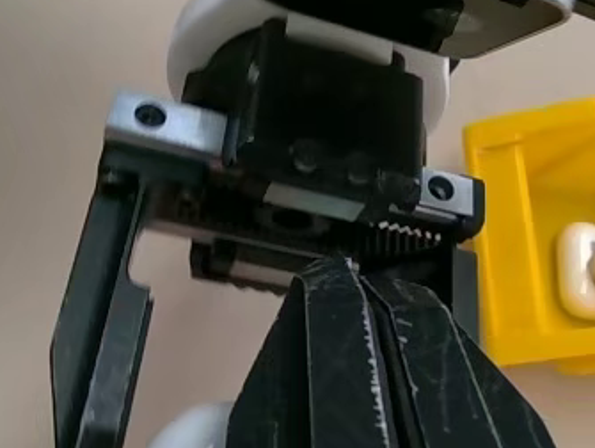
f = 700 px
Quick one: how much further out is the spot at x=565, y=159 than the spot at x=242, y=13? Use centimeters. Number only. 20.0
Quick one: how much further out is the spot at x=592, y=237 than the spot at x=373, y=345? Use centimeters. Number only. 27.0
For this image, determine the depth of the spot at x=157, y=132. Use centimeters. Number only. 12.9
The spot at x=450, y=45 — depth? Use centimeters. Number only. 12.2
